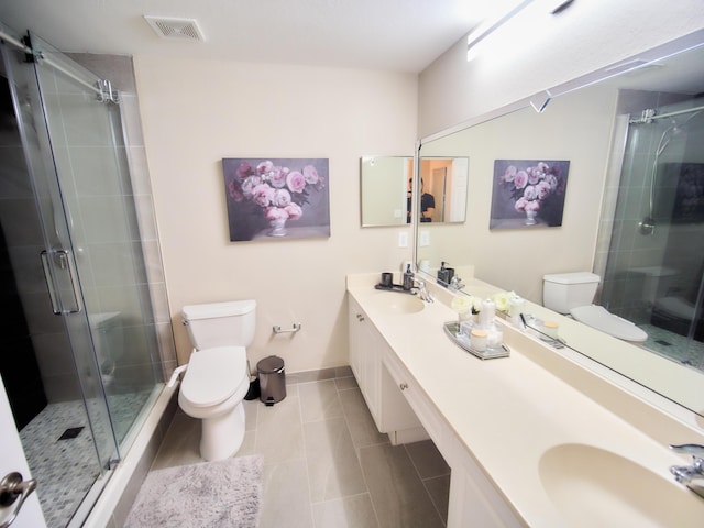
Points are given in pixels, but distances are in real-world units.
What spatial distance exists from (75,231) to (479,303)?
2205 millimetres

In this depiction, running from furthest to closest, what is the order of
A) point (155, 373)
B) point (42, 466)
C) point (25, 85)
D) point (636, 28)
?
point (155, 373) → point (42, 466) → point (25, 85) → point (636, 28)

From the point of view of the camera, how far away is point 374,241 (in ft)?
7.81

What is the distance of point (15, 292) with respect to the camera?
6.23 feet

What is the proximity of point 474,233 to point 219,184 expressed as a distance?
172cm

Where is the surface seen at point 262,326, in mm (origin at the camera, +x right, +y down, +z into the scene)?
(-693, 481, 2332)

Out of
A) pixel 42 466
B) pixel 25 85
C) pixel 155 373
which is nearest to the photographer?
pixel 25 85

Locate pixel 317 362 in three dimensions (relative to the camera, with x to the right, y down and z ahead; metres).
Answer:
(-0.29, 0.82, 2.50)

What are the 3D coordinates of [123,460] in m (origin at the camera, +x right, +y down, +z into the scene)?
(-1.21, 1.04, 1.60)

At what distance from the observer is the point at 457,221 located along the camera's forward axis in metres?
2.05

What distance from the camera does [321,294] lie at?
2377 mm

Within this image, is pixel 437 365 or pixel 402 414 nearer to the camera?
pixel 437 365

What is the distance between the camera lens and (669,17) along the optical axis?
83cm

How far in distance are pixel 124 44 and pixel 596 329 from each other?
2715 mm

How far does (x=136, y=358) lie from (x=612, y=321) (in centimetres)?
268

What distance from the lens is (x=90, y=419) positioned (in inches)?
61.1

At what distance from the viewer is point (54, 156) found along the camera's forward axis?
143 centimetres

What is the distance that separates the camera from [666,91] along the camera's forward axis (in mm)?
886

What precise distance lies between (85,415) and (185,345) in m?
0.64

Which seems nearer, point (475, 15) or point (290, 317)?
point (475, 15)

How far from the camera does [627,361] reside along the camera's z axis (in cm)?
104

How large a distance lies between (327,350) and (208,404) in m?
1.04

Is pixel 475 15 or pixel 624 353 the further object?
pixel 475 15
